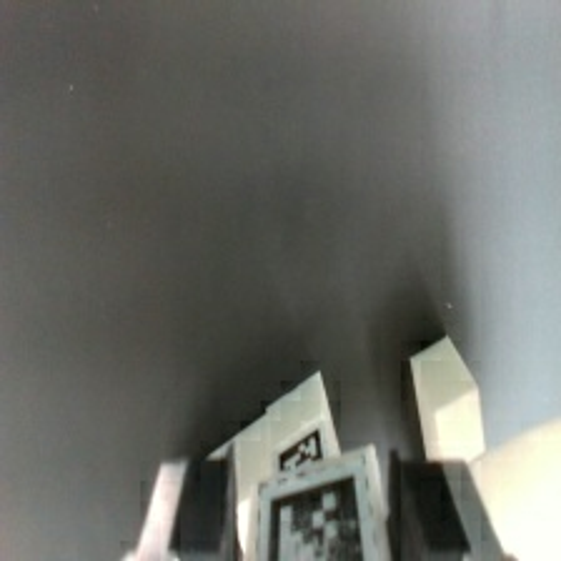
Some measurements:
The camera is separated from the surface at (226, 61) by 17.9 cm.
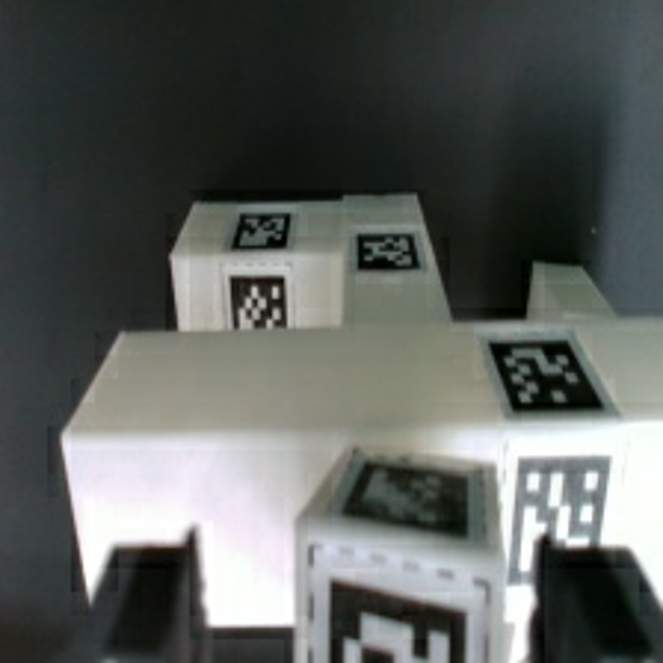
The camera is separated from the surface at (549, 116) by 18.2 cm.
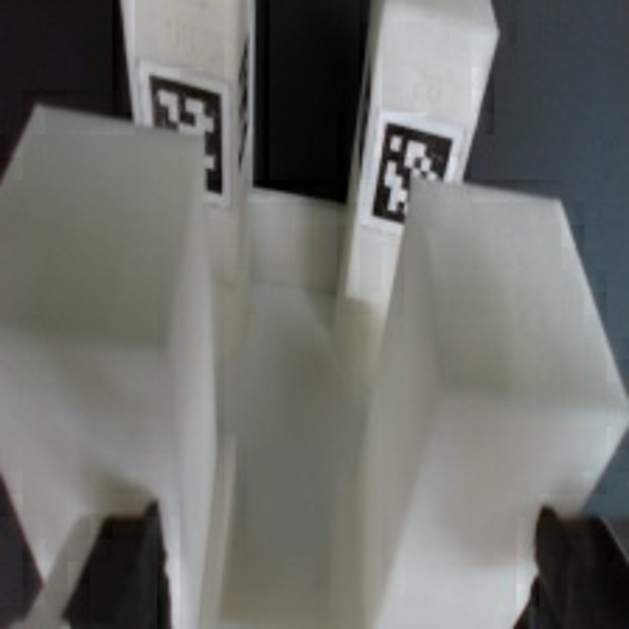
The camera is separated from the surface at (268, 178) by 18.8 cm.
